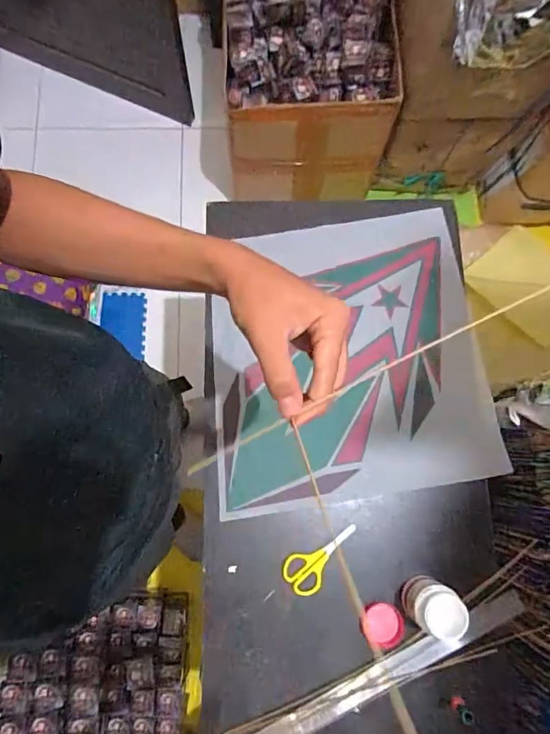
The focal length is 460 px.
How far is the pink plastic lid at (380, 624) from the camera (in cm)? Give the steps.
Opposite edges: (382, 602), (382, 651)
Real size: about 6.5 cm
Apparent size = 651 - 602 = 49 px
Distance = focal length * real size / apparent size = 460 * 6.5 / 49 = 61.0 cm
